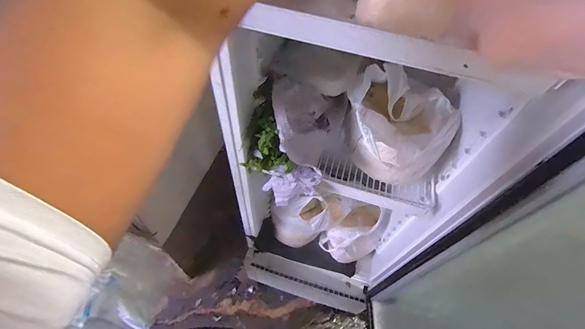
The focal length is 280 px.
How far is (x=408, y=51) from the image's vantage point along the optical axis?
0.361m

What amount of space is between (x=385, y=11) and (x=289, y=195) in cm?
42.3

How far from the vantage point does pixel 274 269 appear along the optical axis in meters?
1.057

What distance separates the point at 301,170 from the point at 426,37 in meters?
0.342

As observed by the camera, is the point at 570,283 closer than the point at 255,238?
Yes

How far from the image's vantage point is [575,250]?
440mm

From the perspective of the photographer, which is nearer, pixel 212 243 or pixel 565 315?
pixel 565 315

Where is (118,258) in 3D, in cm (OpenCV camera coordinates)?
(-47.4, 25.7, 75.4)

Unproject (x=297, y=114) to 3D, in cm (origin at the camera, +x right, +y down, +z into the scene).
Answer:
(1.1, -10.2, 56.9)

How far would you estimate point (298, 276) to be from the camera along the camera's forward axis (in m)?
1.055

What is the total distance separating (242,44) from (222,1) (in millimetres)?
302

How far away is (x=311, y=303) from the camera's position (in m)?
1.403

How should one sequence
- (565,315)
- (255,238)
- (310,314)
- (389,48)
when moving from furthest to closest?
(310,314), (255,238), (565,315), (389,48)

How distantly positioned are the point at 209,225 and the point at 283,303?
55.3 centimetres

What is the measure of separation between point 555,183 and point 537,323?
0.254 metres

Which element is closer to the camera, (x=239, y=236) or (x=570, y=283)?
(x=570, y=283)

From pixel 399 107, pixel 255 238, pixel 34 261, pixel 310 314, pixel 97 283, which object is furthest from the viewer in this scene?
pixel 310 314

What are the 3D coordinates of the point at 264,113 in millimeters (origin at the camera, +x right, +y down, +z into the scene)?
(-60, -110, 600)

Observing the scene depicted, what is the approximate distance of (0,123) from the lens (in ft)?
0.585

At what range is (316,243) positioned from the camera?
1.050 m

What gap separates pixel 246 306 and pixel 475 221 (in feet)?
4.119

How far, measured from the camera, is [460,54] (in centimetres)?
33.7

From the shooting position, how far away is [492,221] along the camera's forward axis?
434 mm
